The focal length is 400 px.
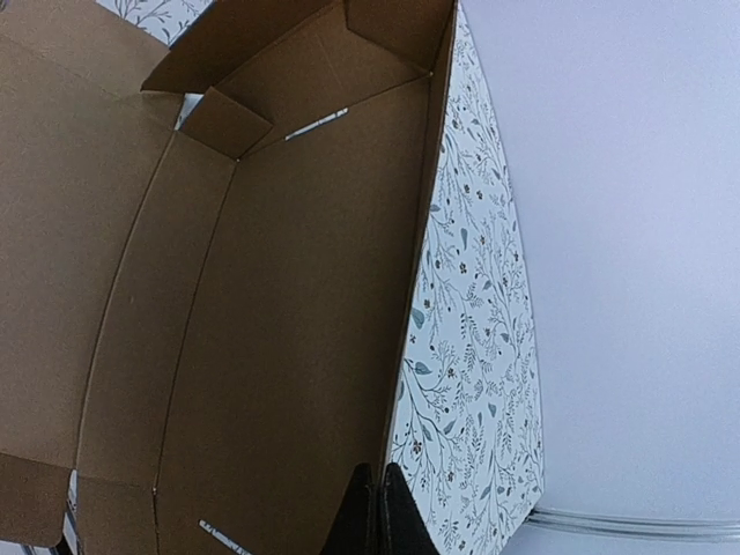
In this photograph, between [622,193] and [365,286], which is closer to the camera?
[365,286]

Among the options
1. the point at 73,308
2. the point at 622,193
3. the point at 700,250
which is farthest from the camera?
the point at 622,193

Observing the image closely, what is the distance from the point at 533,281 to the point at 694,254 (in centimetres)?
30.2

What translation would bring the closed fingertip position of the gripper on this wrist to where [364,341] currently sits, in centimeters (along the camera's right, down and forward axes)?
(-0.4, -2.8, 5.4)

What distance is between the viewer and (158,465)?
21.6cm

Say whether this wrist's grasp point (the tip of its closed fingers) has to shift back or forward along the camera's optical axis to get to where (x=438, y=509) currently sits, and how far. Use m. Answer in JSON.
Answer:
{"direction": "back", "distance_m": 0.025}

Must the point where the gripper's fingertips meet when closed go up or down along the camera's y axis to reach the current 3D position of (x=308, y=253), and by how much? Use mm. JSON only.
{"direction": "up", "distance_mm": 63}

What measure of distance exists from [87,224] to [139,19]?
0.595 ft

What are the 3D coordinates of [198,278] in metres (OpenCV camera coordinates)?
(-0.120, 0.002, 0.256)

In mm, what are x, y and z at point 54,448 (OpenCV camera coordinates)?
(-193, 105, 170)

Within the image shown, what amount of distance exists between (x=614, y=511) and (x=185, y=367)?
2.643 feet

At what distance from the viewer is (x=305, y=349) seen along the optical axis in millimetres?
168

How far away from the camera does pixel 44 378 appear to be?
0.569ft

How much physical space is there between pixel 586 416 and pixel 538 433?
0.328ft

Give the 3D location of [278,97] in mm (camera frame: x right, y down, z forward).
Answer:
(-59, -112, 227)

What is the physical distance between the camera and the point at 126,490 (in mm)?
196

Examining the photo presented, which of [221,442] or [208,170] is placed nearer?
[221,442]

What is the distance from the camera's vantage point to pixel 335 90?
0.208m

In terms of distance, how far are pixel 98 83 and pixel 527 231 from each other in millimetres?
682

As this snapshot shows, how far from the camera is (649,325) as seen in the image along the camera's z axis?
0.547m

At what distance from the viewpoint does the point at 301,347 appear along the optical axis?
170mm

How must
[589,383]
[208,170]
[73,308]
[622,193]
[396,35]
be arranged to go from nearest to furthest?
[396,35], [73,308], [208,170], [622,193], [589,383]

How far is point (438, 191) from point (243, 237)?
33.2 cm

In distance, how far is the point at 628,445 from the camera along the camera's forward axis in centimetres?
57.1

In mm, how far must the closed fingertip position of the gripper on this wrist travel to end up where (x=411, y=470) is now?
353

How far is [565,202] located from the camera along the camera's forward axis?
2.079 ft

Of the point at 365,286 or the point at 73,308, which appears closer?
the point at 365,286
